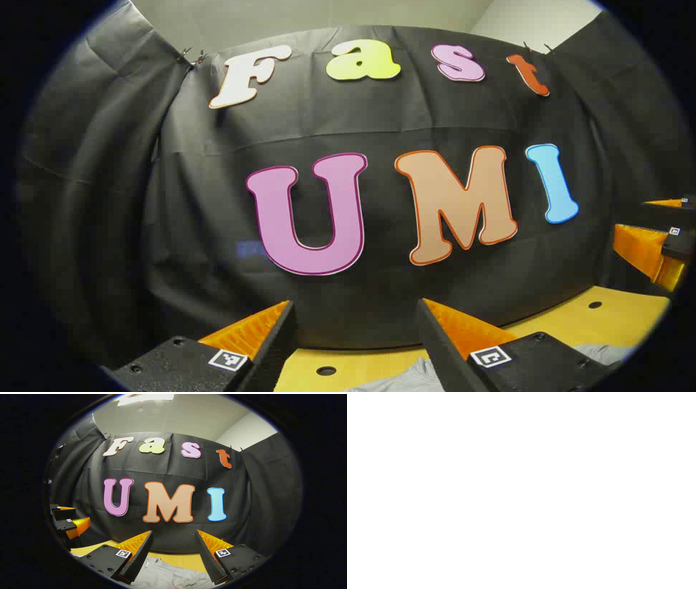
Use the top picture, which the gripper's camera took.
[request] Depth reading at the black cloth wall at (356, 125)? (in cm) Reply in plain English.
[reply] Looks like 61.4 cm.
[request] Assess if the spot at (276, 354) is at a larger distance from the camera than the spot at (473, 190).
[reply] no
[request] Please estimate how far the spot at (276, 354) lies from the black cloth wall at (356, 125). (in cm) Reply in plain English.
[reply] Just about 61.7 cm.
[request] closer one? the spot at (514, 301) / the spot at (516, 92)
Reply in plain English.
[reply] The spot at (514, 301) is closest.
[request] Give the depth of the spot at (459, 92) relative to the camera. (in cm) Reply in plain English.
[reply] It's about 61.3 cm away.
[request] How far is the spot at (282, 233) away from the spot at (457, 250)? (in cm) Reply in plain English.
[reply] Straight line: 45.2 cm.
